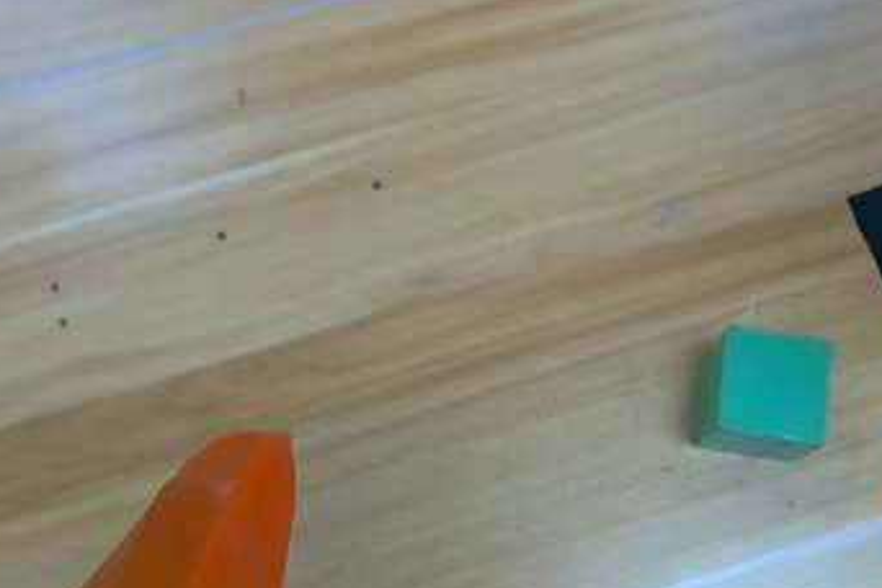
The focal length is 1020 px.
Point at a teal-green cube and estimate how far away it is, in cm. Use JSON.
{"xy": [762, 403], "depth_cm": 37.3}
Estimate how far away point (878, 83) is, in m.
0.446
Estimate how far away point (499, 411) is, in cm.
41.0
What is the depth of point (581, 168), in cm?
43.2
